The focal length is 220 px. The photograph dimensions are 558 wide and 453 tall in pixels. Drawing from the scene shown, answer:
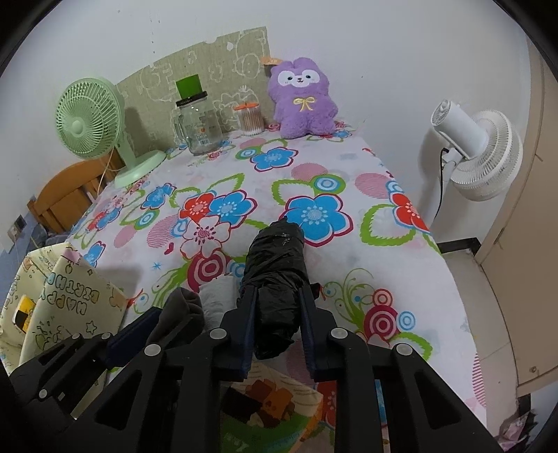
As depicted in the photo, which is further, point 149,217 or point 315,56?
point 315,56

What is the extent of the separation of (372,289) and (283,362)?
91 millimetres

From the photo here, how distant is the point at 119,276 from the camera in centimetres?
22.1

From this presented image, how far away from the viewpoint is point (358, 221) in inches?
8.56

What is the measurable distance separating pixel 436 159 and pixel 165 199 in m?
0.800

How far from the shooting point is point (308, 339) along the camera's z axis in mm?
81

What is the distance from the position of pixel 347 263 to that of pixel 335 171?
16.4 centimetres

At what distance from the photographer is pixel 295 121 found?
1.254ft

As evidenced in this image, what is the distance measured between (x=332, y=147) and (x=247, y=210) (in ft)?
0.690

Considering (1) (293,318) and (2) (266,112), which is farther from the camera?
(2) (266,112)

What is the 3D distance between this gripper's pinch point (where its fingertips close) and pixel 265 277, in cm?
1.5

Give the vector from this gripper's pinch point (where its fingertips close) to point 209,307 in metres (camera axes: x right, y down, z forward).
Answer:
(-0.053, 0.016, 0.023)

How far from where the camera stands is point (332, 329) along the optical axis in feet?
0.260

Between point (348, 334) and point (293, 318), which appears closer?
point (348, 334)

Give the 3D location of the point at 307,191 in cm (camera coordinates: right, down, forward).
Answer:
(3.9, -6.1, 26.8)

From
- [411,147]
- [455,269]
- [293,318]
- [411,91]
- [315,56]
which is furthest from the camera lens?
[455,269]

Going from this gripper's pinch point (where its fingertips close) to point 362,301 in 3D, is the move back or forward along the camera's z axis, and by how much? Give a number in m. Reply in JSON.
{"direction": "forward", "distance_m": 0.027}

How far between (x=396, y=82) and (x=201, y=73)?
52.1 centimetres

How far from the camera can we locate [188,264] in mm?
216

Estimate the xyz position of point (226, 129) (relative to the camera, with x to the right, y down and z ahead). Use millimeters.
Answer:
(-141, -305, 533)

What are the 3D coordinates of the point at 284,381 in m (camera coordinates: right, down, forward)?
(0.004, 0.084, 0.107)

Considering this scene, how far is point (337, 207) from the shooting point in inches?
9.36

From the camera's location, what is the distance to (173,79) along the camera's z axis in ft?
1.344

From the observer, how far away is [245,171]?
0.335 m

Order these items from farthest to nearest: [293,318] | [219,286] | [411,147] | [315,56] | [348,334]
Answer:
1. [411,147]
2. [315,56]
3. [219,286]
4. [293,318]
5. [348,334]

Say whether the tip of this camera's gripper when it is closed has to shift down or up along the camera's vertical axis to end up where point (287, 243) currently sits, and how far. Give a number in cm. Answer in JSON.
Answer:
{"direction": "up", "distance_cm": 3.3}

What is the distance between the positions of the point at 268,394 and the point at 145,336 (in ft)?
0.275
